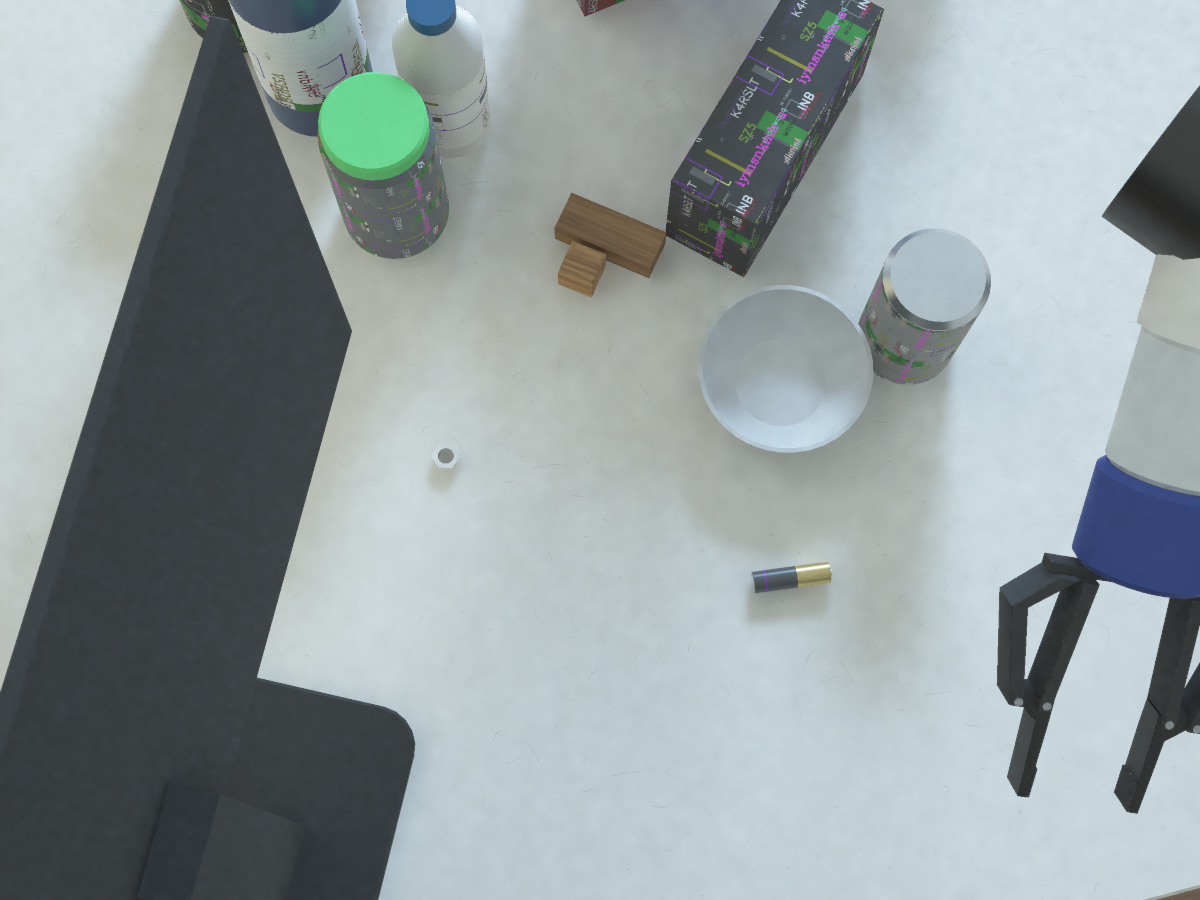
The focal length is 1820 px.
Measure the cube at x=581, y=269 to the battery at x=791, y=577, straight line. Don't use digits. twenty-five centimetres
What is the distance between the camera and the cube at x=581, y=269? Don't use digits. one hundred twenty-one centimetres
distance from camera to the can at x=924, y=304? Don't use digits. one hundred ten centimetres
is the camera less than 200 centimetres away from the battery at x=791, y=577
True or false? true
